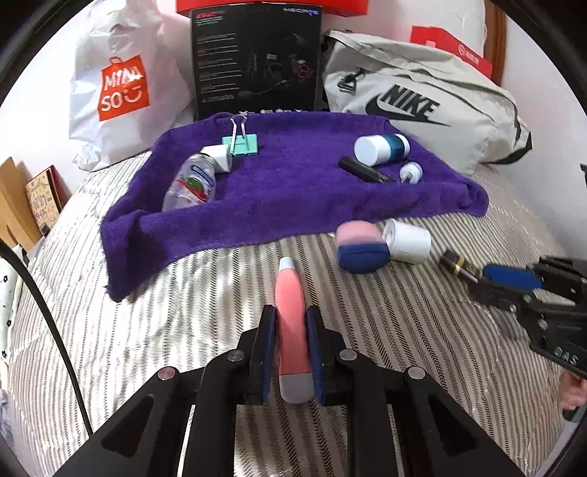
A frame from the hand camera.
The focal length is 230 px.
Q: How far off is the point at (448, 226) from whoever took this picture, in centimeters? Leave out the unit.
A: 18.9
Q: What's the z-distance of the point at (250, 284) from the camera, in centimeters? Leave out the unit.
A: 14.4
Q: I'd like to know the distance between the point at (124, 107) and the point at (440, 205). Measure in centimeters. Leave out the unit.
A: 41.0
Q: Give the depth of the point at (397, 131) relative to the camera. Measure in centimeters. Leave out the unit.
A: 26.9
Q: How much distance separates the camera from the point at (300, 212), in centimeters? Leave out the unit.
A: 15.3
